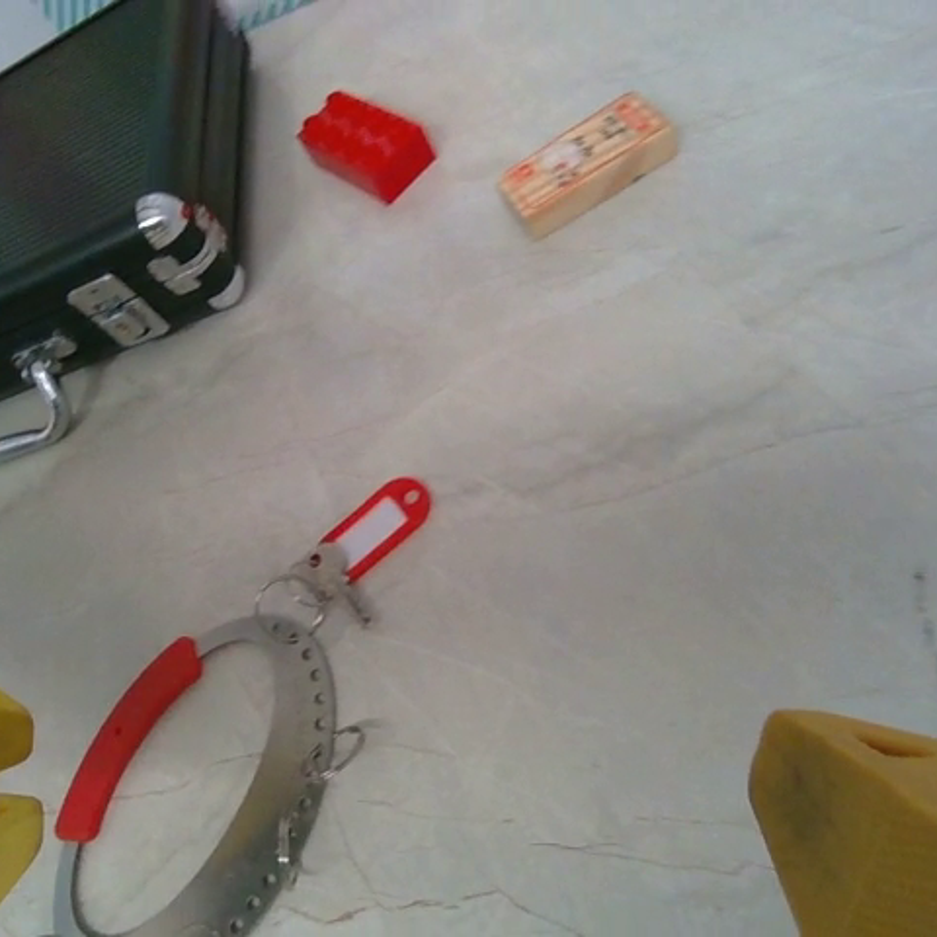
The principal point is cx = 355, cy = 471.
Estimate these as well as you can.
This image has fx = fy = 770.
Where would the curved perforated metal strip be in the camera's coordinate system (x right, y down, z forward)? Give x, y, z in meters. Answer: -0.038, 0.130, 0.237
